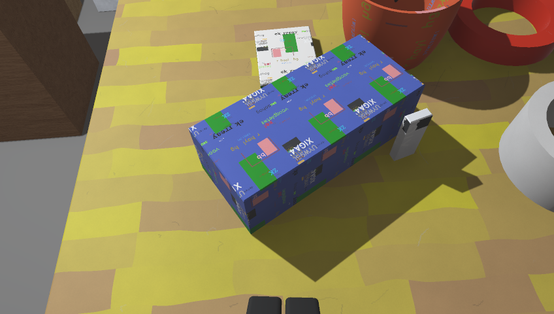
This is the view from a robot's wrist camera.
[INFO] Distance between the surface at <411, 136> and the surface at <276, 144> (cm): 11.1
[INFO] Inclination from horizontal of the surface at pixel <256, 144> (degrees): 0
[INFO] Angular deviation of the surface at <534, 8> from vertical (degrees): 0
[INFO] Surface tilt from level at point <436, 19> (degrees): 89
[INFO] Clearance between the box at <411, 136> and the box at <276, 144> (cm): 1.0
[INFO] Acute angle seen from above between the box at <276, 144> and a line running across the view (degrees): 36
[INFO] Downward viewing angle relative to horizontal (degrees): 57
